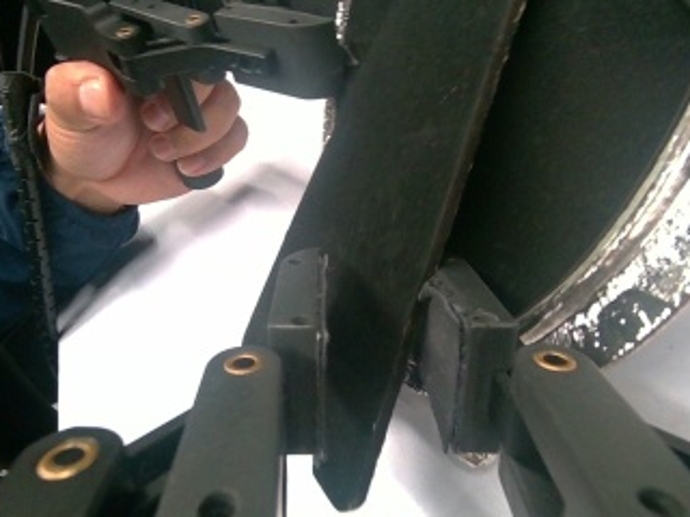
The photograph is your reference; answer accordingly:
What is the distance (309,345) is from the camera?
0.07 metres

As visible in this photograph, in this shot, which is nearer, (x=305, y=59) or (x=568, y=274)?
(x=568, y=274)

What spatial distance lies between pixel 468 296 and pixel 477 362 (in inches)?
0.49

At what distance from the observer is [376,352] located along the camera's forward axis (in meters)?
0.09

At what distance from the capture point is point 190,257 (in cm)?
26.6

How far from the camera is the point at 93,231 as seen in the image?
268 millimetres

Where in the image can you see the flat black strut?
(391, 216)

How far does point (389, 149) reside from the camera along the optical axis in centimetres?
9.9

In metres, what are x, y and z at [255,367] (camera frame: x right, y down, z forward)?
(-0.013, 0.016, 0.068)

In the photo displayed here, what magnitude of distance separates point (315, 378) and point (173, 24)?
5.10 inches

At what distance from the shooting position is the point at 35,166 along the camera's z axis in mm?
235

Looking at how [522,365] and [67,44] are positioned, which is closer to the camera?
[522,365]

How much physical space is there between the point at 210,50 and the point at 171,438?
0.13 metres

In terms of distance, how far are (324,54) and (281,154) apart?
167 mm

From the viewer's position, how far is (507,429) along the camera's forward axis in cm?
6.8

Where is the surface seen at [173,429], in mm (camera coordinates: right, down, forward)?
(-24, 24, 64)

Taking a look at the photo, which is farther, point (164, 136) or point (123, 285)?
point (123, 285)

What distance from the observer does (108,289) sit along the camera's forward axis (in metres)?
0.29
